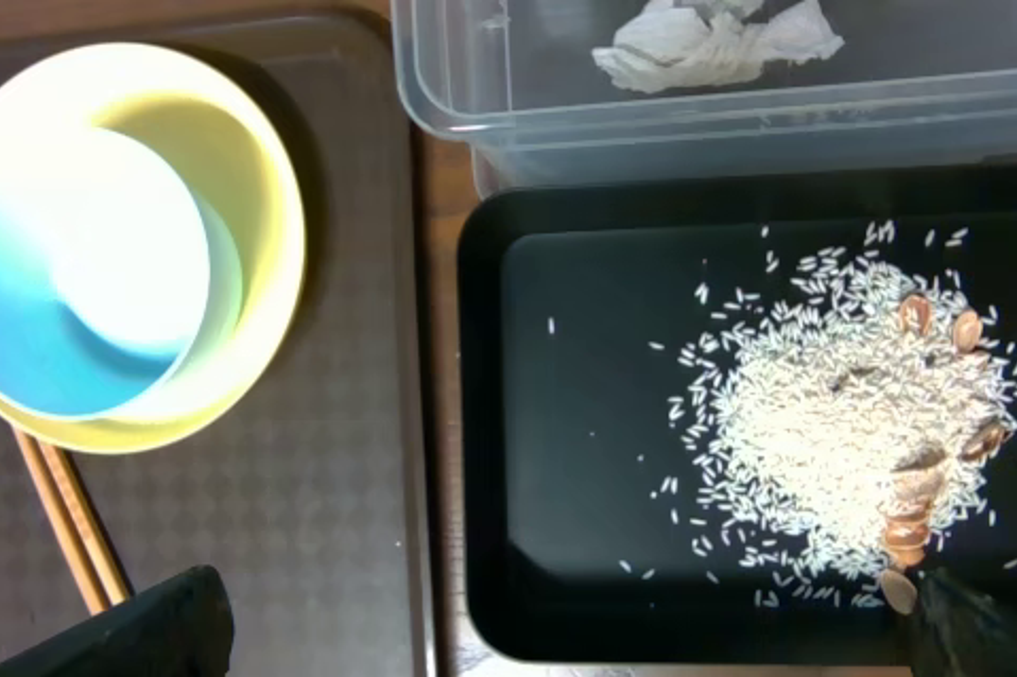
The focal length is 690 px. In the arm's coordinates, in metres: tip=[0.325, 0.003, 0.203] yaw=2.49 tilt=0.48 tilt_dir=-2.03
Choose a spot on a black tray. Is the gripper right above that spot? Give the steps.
Black tray: at (589, 257)
Spot straight below the gripper: (610, 477)
Error right in the picture ≈ -0.010 m
Error up in the picture ≈ 0.098 m
Picture right, in the arm's axes = (cos(yaw), sin(yaw)) = (cos(2.49), sin(2.49)) = (-0.795, 0.606)
Picture up, in the arm's axes = (-sin(yaw), cos(yaw)) = (-0.606, -0.795)
Move = error right × picture right + error up × picture up = -0.010 × (-0.795, 0.606) + 0.098 × (-0.606, -0.795) = (-0.051, -0.084) m
Target = tip + move = (0.325, 0.003) + (-0.051, -0.084) = (0.274, -0.081) m
Length of the move = √((-0.051)² + (-0.084)²) = 0.098 m
Lined up (within 0.02 m)? 0.098 ≥ 0.02, so no
